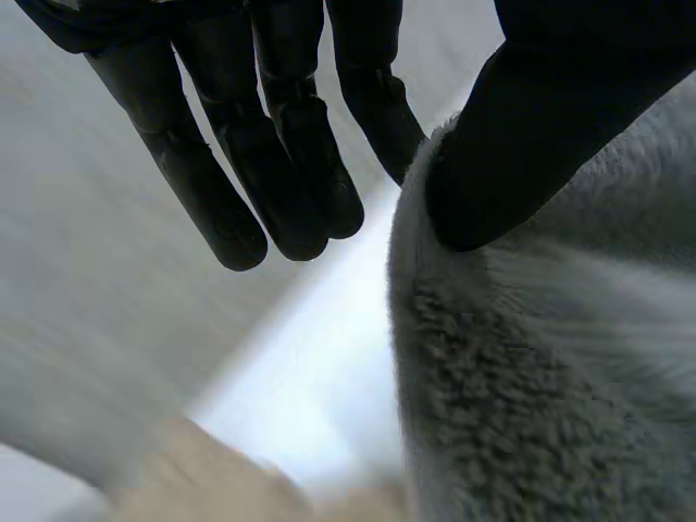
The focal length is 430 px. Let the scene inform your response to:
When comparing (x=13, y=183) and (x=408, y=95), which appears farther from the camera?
(x=408, y=95)

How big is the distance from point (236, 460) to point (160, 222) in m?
0.304

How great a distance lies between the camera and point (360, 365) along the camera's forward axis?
1.362 feet

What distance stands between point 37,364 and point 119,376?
3.45 inches

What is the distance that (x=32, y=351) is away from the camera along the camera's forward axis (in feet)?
1.604

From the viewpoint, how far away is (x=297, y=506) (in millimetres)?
253

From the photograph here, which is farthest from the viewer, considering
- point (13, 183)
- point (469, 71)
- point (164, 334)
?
point (469, 71)

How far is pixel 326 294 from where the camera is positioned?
0.537 meters

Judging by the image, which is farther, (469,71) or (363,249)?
(469,71)

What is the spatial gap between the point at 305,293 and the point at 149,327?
7.94 inches

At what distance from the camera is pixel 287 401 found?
44.5cm

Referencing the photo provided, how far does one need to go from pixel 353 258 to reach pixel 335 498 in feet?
1.129

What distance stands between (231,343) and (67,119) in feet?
1.079

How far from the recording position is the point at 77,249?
48.9 centimetres

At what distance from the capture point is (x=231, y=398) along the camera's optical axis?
0.518 meters

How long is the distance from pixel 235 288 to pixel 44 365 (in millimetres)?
236

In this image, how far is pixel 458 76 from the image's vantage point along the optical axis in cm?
67.4

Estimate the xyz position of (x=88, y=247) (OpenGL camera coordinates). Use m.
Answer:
(-0.303, 0.020, -0.494)

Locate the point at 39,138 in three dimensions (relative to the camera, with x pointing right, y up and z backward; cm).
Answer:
(-33.2, 13.5, -45.4)

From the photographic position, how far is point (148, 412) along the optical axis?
1.831 ft

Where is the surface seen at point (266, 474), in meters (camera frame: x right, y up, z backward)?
(-0.058, -0.149, -0.301)

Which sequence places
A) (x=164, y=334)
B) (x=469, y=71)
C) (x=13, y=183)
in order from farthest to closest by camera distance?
1. (x=469, y=71)
2. (x=164, y=334)
3. (x=13, y=183)

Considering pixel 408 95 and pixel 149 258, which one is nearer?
pixel 149 258
